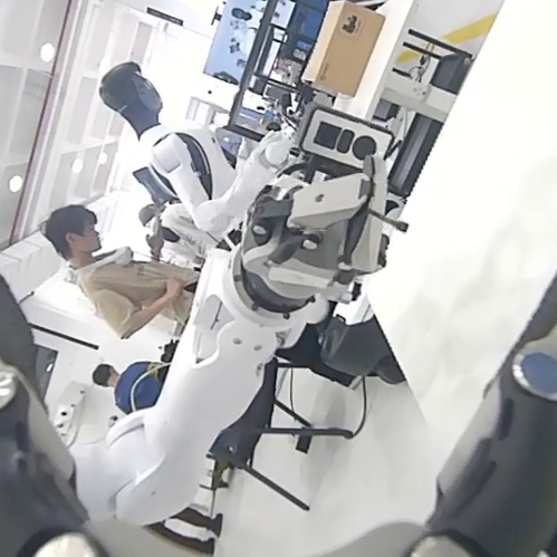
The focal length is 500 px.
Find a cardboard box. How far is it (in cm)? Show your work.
Pixel: (349, 27)
Opposite edges: (328, 90), (359, 5)
Size in pixels = √((359 − 328)² + (90 − 5)²) = 90 px
Real size ≈ 33.1 cm
Distance from the camera = focal length × real size / size in pixels = 500 × 33.1 / 90 = 183.9 cm
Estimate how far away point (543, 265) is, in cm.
33.5
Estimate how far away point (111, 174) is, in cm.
552.7
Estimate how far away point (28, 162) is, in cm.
526.3
